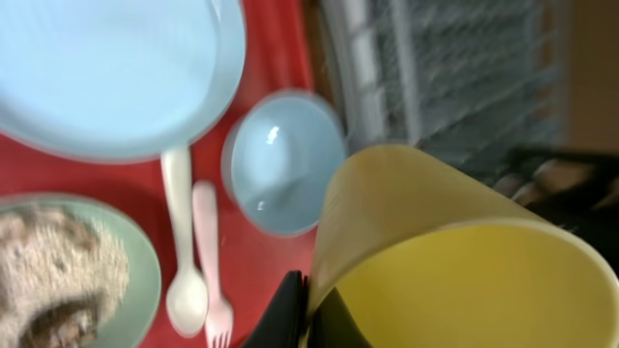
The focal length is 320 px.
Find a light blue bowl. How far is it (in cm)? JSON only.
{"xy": [284, 148], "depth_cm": 30.7}
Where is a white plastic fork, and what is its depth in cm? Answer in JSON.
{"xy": [220, 317], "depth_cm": 27.6}
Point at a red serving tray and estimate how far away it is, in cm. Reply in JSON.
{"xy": [258, 256], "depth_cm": 30.4}
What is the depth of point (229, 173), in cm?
27.4
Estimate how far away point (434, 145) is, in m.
0.45
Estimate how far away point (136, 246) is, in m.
0.23
